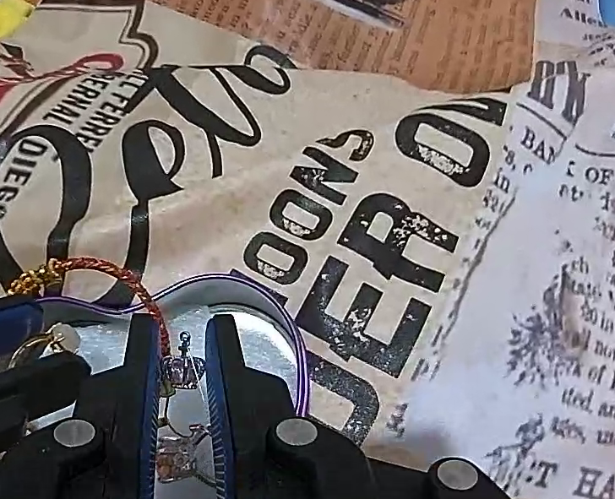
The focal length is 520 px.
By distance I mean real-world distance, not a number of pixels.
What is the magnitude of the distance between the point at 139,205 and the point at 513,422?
0.16 m

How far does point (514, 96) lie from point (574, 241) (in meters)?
0.07

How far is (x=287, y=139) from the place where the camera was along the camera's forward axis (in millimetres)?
242

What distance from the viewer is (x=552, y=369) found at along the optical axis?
17.0cm

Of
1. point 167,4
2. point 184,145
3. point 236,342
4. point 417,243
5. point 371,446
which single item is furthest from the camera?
point 167,4

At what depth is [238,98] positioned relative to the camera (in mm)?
260

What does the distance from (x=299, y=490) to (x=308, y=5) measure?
325 mm

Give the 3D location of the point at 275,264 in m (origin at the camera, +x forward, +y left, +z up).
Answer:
(0.187, 0.011, -0.005)

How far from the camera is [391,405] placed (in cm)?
16.9

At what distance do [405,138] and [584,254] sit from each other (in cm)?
8.9

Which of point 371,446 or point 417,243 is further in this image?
point 417,243

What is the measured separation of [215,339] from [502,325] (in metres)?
0.11

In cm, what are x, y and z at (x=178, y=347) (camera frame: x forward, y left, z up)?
(14.8, 3.7, -2.9)

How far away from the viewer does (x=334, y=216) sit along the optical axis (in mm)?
194

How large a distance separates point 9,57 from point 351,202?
0.832 feet

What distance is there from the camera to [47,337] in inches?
5.63

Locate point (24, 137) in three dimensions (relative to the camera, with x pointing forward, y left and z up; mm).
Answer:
(193, 118, 47)

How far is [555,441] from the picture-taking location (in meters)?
0.16

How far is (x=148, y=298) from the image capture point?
146 mm

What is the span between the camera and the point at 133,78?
0.24 m

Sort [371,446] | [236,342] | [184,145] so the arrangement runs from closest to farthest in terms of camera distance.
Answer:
[236,342], [371,446], [184,145]

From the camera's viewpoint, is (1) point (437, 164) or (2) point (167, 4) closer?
(1) point (437, 164)
